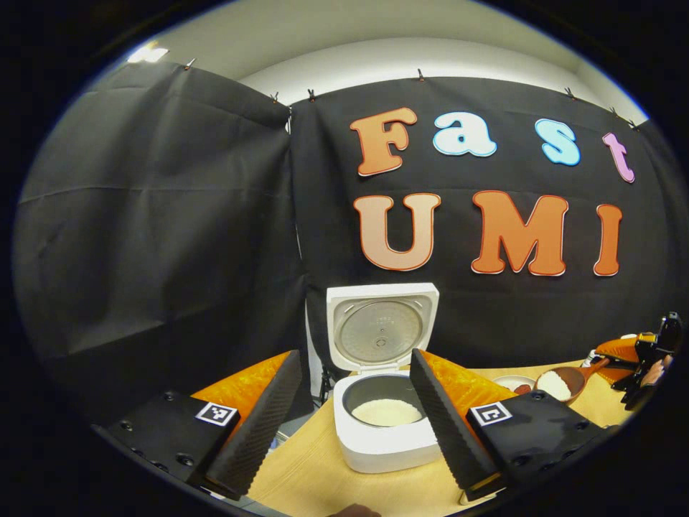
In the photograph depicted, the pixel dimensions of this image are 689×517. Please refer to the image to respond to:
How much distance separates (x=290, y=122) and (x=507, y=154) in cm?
103.3

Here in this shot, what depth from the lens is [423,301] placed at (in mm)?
444

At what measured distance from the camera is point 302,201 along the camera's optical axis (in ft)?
3.341

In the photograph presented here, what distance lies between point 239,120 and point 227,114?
72 millimetres

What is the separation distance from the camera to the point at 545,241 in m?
0.507

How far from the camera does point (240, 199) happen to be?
72.4 centimetres

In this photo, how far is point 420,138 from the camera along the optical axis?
699 mm

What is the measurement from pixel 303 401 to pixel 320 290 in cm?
79.2

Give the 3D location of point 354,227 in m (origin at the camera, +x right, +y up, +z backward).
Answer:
(0.042, 0.145, -0.927)

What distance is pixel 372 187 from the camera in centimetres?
83.8

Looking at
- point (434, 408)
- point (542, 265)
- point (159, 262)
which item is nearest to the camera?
point (434, 408)

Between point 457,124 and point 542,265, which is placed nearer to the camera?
point 542,265

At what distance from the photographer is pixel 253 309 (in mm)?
772

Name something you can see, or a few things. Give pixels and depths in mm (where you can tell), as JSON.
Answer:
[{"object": "white rice cooker", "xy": [387, 445]}, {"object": "small bowl", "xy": [513, 383], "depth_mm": 458}, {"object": "wooden spoon", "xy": [558, 384]}]

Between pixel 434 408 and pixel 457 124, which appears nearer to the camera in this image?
pixel 434 408

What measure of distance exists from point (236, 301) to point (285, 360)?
66.2cm

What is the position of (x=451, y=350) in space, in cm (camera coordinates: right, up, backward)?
(39.1, -38.5, -72.0)

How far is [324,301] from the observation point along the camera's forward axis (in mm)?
1031
